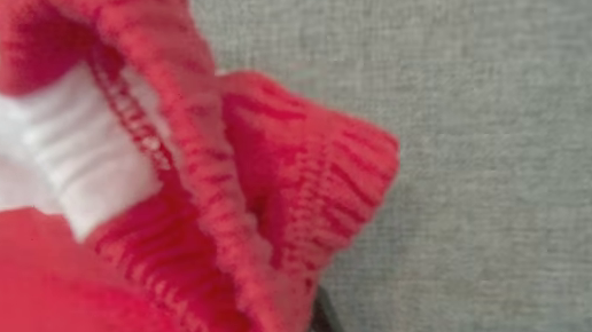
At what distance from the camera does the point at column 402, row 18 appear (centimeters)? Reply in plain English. Roughly 13.3 cm from the viewpoint.
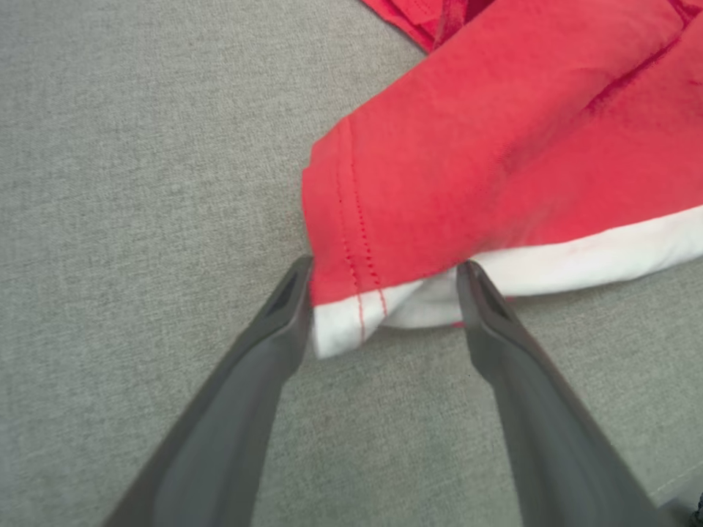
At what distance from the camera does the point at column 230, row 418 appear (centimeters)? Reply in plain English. Roughly 6.6 cm from the viewpoint.
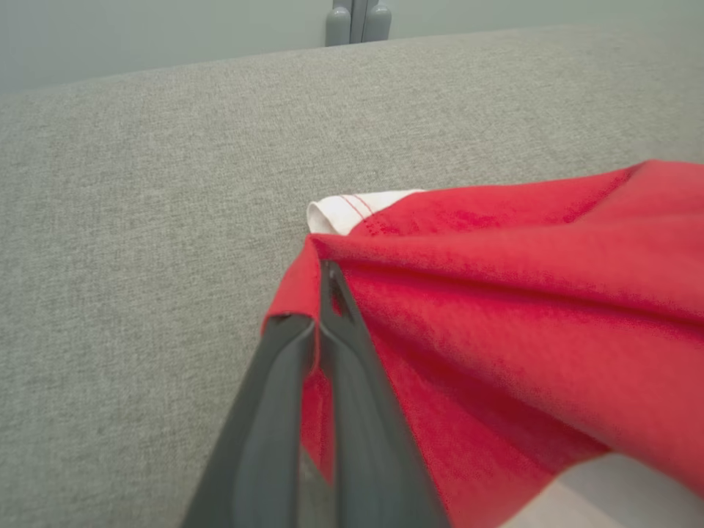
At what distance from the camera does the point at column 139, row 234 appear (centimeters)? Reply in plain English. Roughly 14.6 cm from the viewpoint.
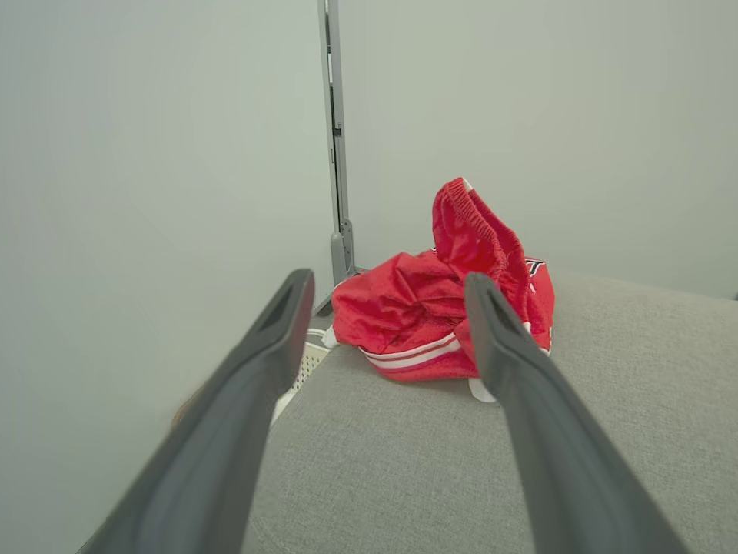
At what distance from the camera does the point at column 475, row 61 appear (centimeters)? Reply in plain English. Roughly 77.3 cm from the viewpoint.
